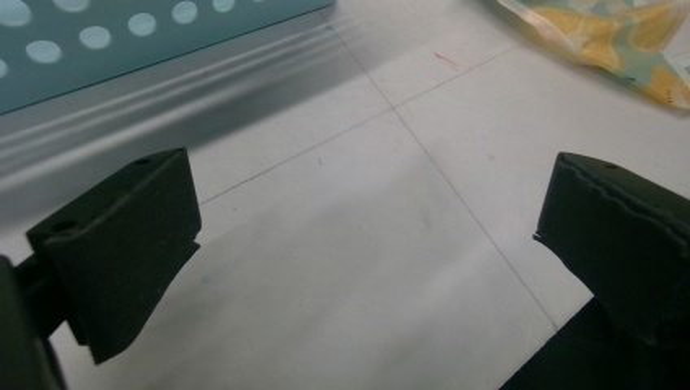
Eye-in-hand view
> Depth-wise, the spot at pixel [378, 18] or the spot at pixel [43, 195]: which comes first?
spot at pixel [43, 195]
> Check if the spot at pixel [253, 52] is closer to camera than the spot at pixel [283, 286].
nope
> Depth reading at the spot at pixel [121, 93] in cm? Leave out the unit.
13.3
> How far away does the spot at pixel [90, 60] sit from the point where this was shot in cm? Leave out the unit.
12.0
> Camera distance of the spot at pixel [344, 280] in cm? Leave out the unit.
12.5
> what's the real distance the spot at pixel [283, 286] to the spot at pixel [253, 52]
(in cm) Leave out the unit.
10.0
